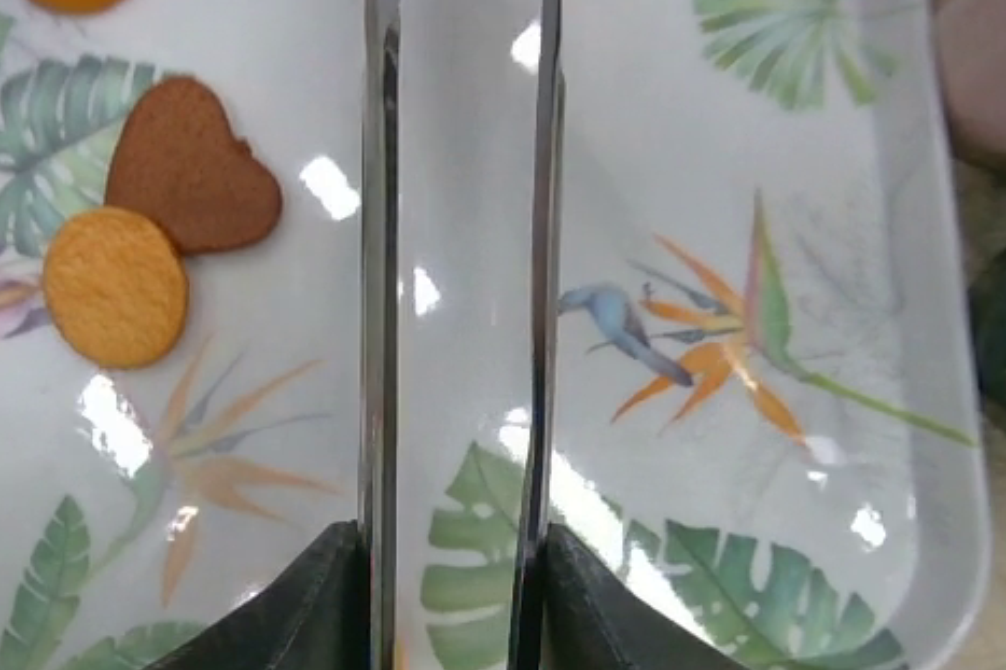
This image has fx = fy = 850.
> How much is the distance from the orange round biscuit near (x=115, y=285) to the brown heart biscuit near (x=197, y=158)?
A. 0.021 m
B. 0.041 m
B.
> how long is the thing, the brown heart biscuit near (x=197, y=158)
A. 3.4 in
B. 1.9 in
B.
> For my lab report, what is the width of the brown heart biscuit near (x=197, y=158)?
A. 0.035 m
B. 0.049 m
A.
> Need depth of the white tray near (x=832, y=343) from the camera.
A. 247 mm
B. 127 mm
A.
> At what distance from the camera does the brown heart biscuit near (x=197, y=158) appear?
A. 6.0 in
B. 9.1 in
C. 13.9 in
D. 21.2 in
B.
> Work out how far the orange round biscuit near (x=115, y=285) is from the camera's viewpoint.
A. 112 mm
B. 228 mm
B.
